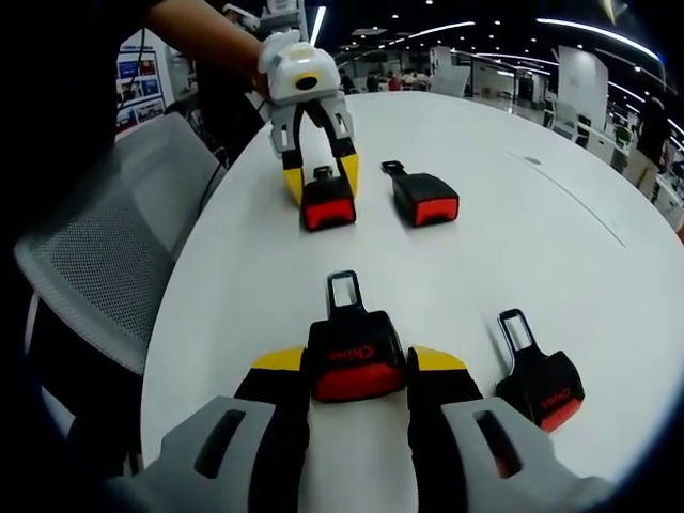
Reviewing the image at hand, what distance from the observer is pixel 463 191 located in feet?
0.817

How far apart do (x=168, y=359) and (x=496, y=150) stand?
59.8cm

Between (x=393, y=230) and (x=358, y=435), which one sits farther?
(x=393, y=230)

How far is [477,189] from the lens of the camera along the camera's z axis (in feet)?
0.824

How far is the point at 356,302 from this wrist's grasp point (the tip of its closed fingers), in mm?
36

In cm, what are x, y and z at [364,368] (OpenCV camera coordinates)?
(0.8, 5.5, 9.7)

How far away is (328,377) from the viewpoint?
0.096m

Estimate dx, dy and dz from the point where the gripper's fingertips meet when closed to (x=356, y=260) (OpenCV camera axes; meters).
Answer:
(0.002, -0.055, 0.061)

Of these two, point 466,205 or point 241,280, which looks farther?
point 466,205

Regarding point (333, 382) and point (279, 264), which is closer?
point (333, 382)

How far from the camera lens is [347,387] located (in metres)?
0.096

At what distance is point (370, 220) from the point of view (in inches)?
8.83

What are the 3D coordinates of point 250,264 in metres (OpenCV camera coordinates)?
(-0.093, 0.012, 0.199)

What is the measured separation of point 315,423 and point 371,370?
0.156 feet

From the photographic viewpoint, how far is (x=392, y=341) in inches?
4.25

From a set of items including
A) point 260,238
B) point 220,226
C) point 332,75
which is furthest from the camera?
point 220,226

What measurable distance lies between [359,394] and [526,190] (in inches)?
13.04

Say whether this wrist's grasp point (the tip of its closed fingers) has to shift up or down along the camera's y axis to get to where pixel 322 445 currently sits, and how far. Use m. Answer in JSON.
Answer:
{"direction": "down", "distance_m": 0.041}

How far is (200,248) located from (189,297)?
8.0 centimetres

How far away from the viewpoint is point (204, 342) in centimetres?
13.9

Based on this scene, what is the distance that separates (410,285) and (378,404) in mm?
87

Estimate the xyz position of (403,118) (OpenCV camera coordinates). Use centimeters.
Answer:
(17.0, -41.7, 60.1)

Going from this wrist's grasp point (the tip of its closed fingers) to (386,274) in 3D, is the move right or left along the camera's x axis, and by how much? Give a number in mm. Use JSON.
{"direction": "right", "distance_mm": 25}

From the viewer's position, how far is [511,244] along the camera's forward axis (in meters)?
0.175

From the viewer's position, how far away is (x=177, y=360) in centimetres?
12.5

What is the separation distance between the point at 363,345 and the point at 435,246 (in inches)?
4.62

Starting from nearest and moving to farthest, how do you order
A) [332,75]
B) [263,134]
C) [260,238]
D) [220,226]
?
[332,75]
[260,238]
[220,226]
[263,134]
